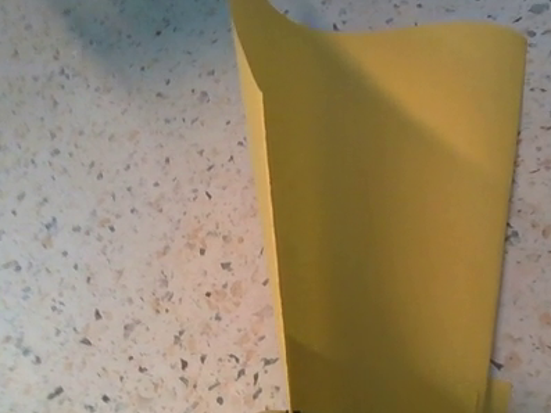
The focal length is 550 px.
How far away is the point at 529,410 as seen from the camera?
10.1 cm

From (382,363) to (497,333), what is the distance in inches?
0.97

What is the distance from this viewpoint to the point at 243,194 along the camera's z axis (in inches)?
5.93

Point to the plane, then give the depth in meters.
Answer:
(397, 207), 0.130 meters

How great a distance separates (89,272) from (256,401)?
2.52 inches

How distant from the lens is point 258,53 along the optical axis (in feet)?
0.548

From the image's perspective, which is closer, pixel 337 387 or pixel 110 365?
pixel 337 387

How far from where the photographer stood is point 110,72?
0.654ft

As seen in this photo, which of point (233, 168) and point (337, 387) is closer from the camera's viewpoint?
point (337, 387)

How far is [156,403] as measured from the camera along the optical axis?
12.6cm

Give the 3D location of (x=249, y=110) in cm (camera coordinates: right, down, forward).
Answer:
(-0.8, -2.9, 16.4)

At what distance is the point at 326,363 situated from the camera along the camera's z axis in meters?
0.116

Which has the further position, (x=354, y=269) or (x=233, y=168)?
(x=233, y=168)

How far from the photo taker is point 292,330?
0.122m

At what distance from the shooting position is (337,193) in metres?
0.137

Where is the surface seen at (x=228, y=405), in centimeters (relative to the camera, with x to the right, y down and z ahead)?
(-1.1, 4.5, 12.0)

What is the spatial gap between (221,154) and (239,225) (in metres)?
0.026

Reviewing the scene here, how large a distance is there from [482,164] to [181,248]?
0.080 m
